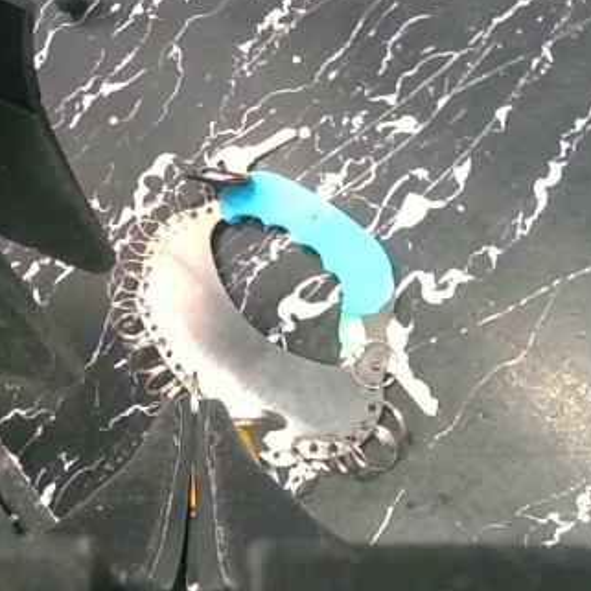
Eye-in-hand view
In which lateral direction, left or right, does the blue grip at column 273, row 197 sit relative to the gripper? Format: JSON Answer: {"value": "right"}
Tell me how far into the scene the blue grip at column 273, row 197 sits, measured from the camera. Give it in meters. Format: JSON Answer: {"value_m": 0.391}
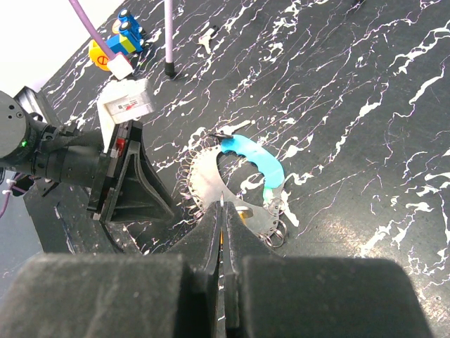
In which lateral direction, left or right, does the blue-and-green plastic grip at column 242, row 146 sit relative to the gripper? Format: JSON Answer: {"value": "right"}
Tell me how far into the scene the blue-and-green plastic grip at column 242, row 146 sits, measured from the camera. Give it in meters. Format: JSON Answer: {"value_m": 0.401}
